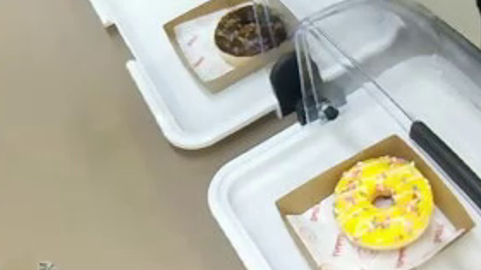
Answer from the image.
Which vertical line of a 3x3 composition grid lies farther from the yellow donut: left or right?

left

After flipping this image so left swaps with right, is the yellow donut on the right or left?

left

